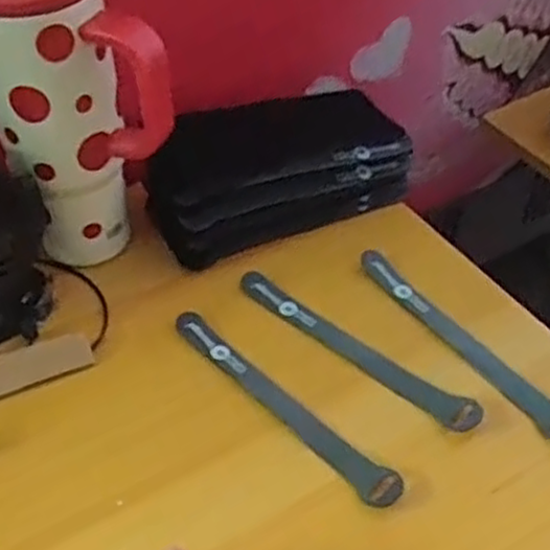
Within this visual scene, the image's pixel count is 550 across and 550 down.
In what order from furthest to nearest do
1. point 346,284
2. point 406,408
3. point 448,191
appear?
point 448,191 > point 346,284 > point 406,408

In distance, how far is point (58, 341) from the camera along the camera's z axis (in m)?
0.52

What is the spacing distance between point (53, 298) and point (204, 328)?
0.376 ft

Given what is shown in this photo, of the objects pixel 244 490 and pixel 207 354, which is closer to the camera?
pixel 244 490

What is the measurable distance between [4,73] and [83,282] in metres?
0.17

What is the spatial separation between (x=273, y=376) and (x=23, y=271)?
19.2 cm

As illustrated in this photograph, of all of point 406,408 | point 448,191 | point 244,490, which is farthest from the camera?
point 448,191

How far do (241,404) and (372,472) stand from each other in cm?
9.4

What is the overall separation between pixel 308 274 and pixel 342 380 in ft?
0.33

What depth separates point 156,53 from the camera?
1.524 feet

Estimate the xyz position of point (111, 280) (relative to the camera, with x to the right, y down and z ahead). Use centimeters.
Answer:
(-12.4, 0.5, 57.6)

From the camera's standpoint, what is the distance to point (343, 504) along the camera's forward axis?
45.4 cm

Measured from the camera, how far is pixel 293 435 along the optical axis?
476 mm

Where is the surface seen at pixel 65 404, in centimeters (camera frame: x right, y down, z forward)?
(-13.7, 8.4, 49.2)

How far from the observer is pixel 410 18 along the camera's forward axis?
727 millimetres

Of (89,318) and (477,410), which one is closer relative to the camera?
(477,410)

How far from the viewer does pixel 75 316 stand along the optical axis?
545 mm

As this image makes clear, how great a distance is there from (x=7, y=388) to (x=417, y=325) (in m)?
0.29

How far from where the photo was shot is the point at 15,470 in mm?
460

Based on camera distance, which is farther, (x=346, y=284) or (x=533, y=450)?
(x=346, y=284)

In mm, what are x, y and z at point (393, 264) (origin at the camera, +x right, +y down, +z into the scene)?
(90, -8, 587)

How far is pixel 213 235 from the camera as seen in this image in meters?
0.58

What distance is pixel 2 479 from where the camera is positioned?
455 millimetres
